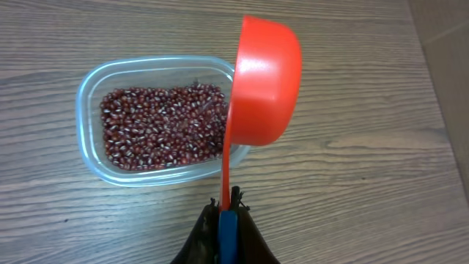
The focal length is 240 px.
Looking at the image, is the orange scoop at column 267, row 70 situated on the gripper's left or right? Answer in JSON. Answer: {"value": "right"}
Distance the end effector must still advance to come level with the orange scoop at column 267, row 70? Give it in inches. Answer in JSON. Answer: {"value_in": 1.4}
